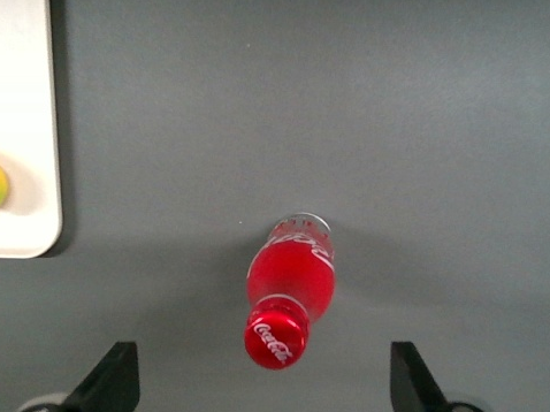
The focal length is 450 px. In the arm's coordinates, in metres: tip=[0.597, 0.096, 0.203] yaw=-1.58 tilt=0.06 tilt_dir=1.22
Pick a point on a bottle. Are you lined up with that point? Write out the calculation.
Bottle: pixel (290, 289)
Where the gripper would land: (268, 320)
Error right in the picture ~ 0.007 m
Error up in the picture ~ 0.003 m
Picture right, in the arm's axes = (cos(yaw), sin(yaw)) = (cos(-1.58), sin(-1.58)) = (-0.009, -1.000)
Picture up, in the arm's axes = (-sin(yaw), cos(yaw)) = (1.000, -0.009)
Move = error right * picture right + error up * picture up = 0.007 * (-0.009, -1.000) + 0.003 * (1.000, -0.009) = (0.003, -0.007) m
Target = tip + move = (0.597, 0.096) + (0.003, -0.007) = (0.600, 0.089) m
Length of the move = sqrt(0.003**2 + (-0.007)**2) = 0.008 m
Lined up (within 0.02 m)? 0.008 < 0.02, so yes
